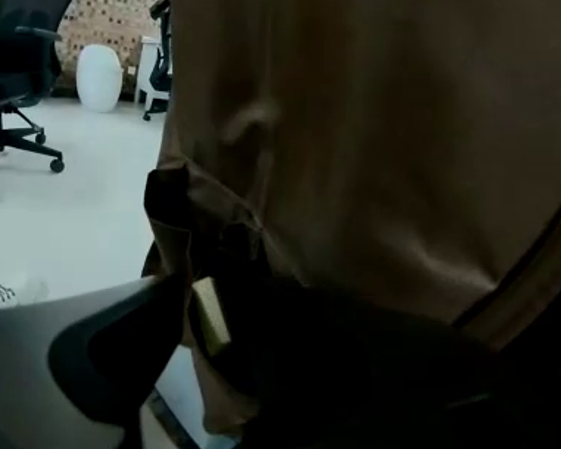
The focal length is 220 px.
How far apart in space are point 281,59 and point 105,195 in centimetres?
106.1

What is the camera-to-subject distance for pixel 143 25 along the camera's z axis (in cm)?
166.1

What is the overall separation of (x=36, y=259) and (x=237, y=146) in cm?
78.9

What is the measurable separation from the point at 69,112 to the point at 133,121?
0.656 m

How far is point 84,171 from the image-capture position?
84.3 centimetres

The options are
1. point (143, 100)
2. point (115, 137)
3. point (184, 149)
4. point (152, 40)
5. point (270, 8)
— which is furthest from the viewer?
point (143, 100)

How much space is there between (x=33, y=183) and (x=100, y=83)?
169.1 centimetres

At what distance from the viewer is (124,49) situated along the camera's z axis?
169.4cm

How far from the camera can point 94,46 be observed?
49.83 inches

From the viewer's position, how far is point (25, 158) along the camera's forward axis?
658 millimetres

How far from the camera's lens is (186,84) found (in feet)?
0.417

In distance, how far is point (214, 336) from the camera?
10.5cm

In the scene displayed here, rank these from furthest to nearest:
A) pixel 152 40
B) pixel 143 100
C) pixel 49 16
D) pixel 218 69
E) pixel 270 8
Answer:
pixel 143 100
pixel 152 40
pixel 49 16
pixel 218 69
pixel 270 8

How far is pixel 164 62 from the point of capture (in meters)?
1.619

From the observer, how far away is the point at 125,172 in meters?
0.996

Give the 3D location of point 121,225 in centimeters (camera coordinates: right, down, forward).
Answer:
(-60.2, 3.5, 72.7)

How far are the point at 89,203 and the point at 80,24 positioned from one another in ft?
8.142

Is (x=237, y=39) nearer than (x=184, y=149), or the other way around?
(x=237, y=39)

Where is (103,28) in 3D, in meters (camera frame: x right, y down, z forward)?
(-1.925, -2.187, 1.341)

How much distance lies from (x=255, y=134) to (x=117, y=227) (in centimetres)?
83.9

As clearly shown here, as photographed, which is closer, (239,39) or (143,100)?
(239,39)

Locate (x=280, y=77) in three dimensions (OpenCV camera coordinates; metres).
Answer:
(0.004, -0.072, 0.096)

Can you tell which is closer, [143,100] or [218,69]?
[218,69]
